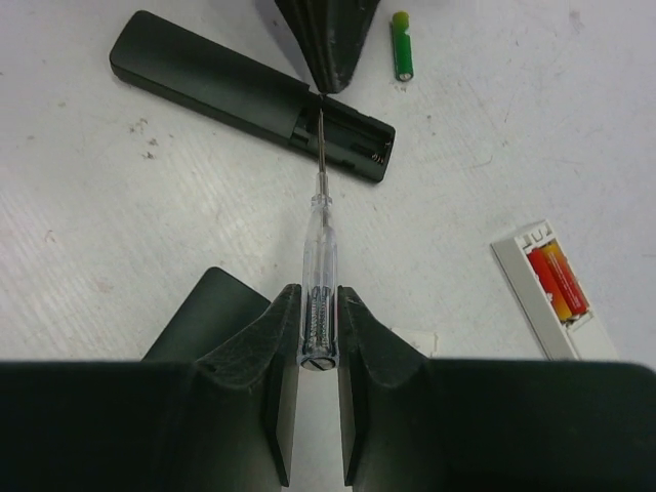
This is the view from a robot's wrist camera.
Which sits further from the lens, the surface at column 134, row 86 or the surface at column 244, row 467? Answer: The surface at column 134, row 86
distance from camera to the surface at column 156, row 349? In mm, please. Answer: 180 mm
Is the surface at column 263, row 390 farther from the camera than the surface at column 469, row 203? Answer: No
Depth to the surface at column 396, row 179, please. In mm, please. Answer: 236 mm
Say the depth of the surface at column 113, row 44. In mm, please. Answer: 205 mm
